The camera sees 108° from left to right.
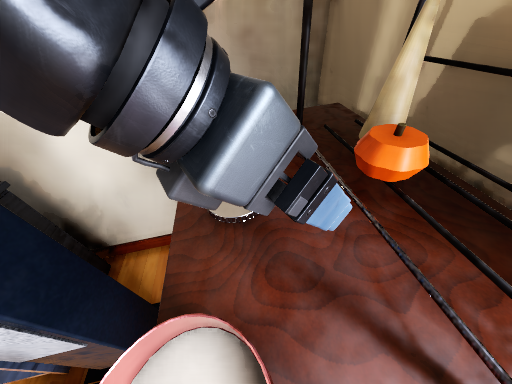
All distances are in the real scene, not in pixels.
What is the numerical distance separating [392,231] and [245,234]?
170 millimetres

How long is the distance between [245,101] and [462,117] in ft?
1.252

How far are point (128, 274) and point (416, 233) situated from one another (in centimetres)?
120.5

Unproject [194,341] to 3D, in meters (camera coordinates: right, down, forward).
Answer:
(-0.037, 0.089, 0.111)

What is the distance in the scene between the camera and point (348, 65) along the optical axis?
0.494m

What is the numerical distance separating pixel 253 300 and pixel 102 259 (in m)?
1.152

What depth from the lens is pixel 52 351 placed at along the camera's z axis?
451 millimetres

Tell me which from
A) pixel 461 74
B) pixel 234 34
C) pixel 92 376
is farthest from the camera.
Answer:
pixel 92 376

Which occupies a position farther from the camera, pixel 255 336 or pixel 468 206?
pixel 468 206

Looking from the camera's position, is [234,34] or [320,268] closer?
[320,268]

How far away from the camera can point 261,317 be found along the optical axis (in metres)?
0.164

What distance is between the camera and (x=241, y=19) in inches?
19.98

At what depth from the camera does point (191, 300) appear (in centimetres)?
17.9

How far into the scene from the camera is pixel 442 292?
0.166 meters

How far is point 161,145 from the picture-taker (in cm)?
7.5

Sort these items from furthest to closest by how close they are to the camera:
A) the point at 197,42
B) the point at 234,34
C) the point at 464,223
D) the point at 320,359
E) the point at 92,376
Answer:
the point at 92,376 > the point at 234,34 > the point at 464,223 > the point at 320,359 > the point at 197,42

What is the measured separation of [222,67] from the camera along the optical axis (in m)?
0.074

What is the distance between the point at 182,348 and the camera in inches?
4.28

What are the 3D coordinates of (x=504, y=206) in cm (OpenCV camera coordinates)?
(30.1, 1.8, 22.5)

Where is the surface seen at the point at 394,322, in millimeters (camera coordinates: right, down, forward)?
(114, 107, 153)

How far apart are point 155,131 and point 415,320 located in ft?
0.744

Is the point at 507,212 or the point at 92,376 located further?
the point at 92,376

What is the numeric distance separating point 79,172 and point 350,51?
3.235 ft
